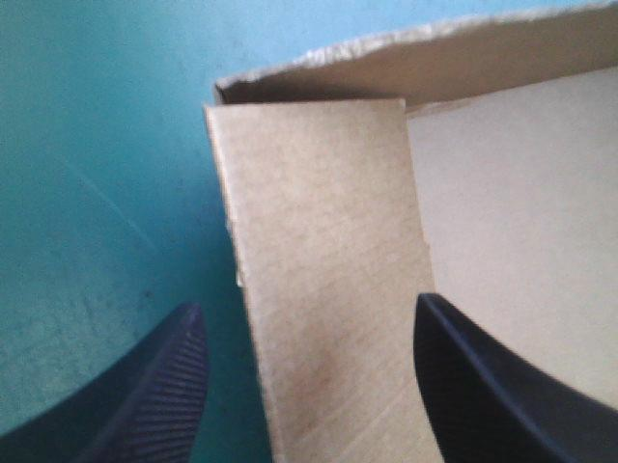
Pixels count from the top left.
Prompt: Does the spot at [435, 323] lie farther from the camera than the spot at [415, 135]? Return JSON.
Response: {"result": false}

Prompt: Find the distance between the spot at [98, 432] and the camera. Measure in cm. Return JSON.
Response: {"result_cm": 6.6}

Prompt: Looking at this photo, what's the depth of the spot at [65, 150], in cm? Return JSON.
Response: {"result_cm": 22.4}

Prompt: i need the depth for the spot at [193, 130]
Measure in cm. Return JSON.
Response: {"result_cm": 22.8}

